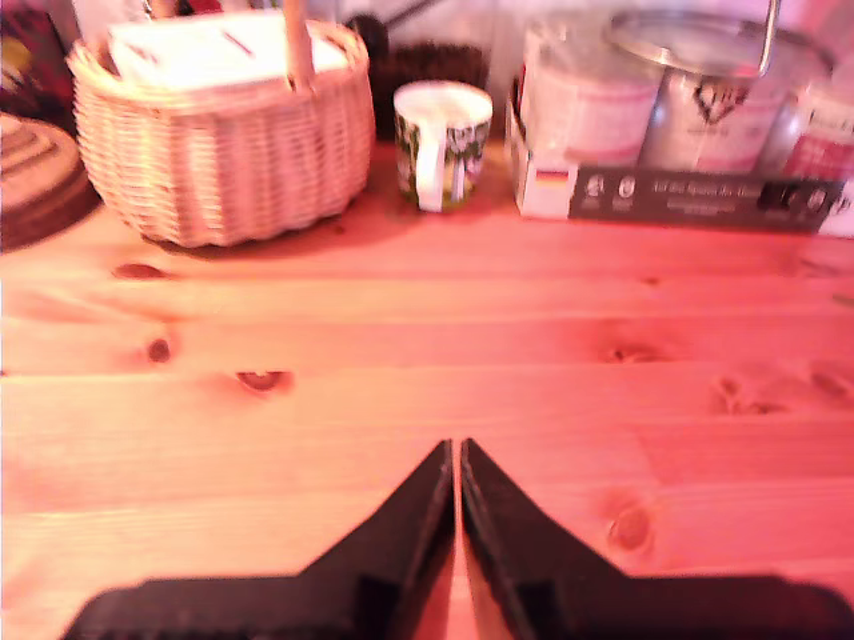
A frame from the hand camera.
the small white mug located at [443, 146] long side: 0.12 m
required jaw opening for the small white mug located at [443, 146]: 0.07 m
viewer distance to the wicker basket located at [220, 148]: 0.41 m
